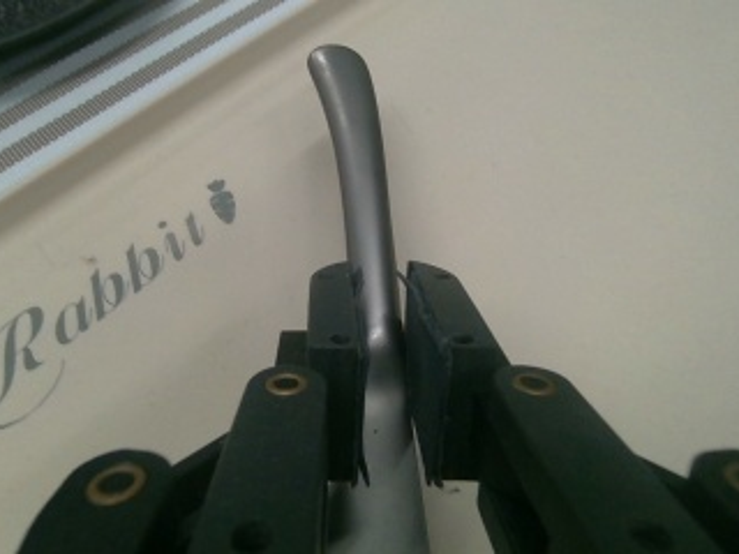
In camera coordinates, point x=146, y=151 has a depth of 18 centimeters.
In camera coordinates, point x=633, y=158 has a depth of 18 centimeters.
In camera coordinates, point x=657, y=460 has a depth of 13 centimeters.
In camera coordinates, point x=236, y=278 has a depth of 15 centimeters.
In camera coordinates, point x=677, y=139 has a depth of 18 centimeters.
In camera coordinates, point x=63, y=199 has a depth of 17 centimeters.
